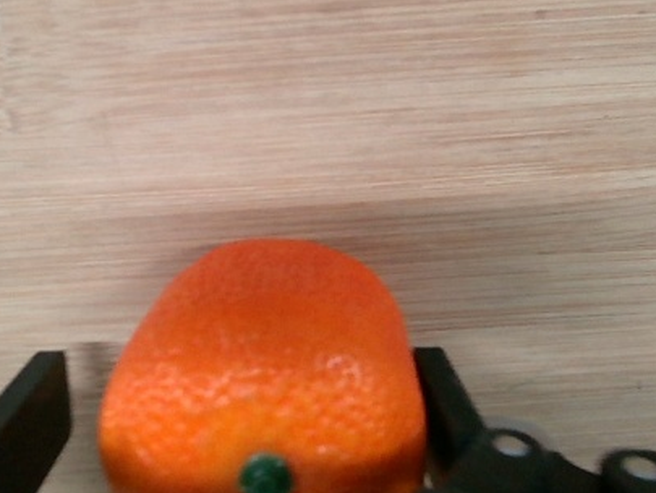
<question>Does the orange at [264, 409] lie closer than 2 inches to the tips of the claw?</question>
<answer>nope</answer>
